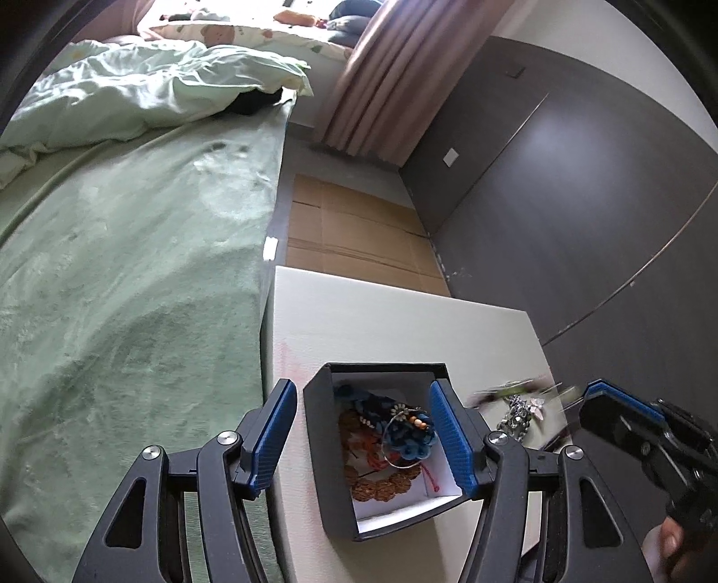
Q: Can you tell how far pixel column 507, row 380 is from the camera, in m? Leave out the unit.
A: 0.336
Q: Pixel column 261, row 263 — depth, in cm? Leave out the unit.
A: 28.0
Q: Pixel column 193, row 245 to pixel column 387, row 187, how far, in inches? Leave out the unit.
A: 56.5
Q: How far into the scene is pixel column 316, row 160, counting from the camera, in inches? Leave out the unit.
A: 52.6
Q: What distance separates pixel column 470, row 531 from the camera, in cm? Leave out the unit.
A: 19.4
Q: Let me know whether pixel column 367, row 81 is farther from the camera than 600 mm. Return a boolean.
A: True
